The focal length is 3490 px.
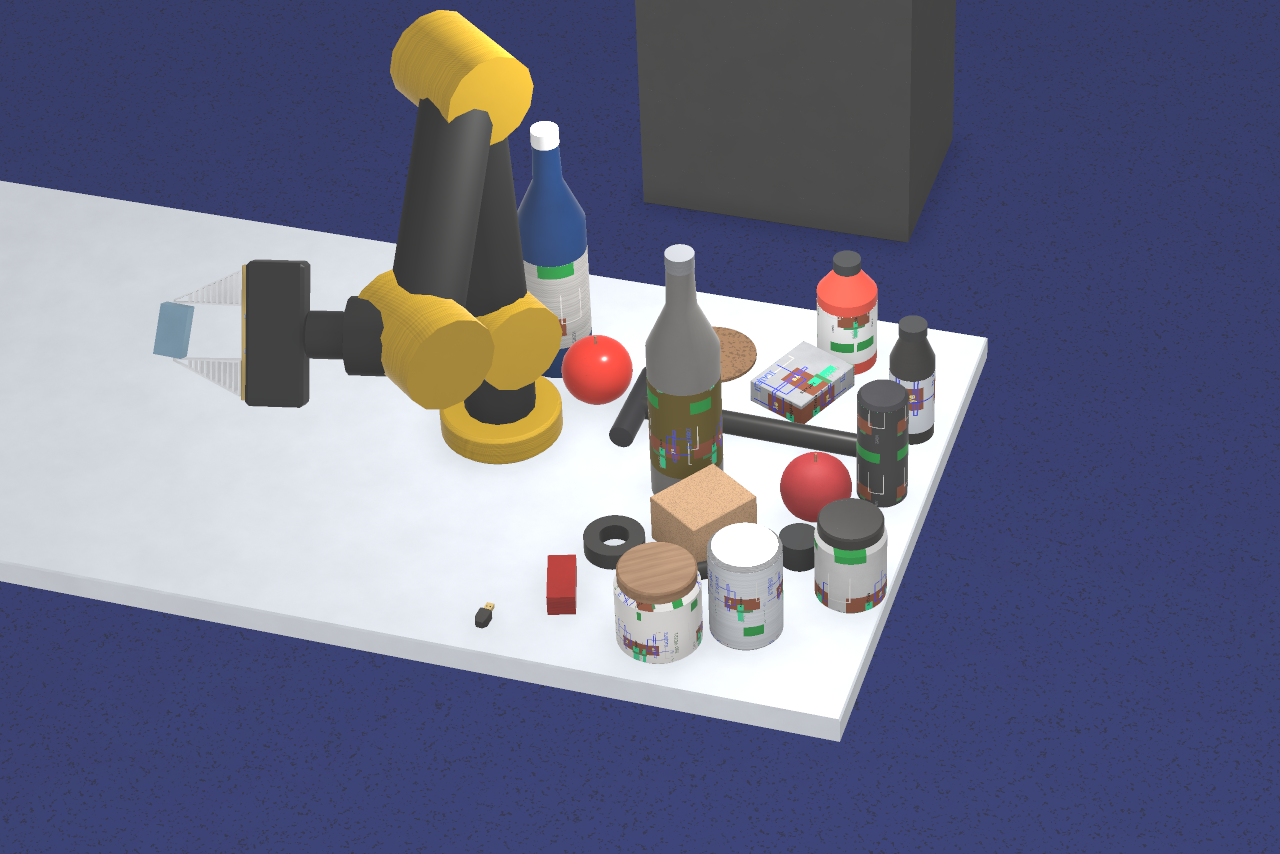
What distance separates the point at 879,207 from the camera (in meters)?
5.277

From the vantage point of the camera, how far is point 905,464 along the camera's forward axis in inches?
141.45

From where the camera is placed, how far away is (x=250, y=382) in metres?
3.382

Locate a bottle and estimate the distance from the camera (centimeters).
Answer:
(848, 313), 373.8 centimeters

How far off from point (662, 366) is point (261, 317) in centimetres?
41.6

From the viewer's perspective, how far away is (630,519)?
3.588m

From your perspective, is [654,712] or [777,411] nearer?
[777,411]

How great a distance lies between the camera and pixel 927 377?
3.645 m

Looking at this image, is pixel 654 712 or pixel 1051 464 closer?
pixel 654 712

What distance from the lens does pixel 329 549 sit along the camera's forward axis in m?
3.598

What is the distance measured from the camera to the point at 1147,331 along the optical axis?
201.40 inches

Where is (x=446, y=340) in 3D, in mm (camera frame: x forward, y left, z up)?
(3321, 184, 82)

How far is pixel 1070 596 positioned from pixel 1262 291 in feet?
2.460

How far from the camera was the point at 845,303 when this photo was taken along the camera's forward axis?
12.246 feet

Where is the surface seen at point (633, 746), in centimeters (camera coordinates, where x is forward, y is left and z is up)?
(447.9, 0.8, -41.0)

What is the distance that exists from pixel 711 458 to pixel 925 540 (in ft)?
4.008

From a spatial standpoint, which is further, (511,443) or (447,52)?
(511,443)

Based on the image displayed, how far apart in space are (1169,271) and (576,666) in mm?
2030

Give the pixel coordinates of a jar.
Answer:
(850,556)
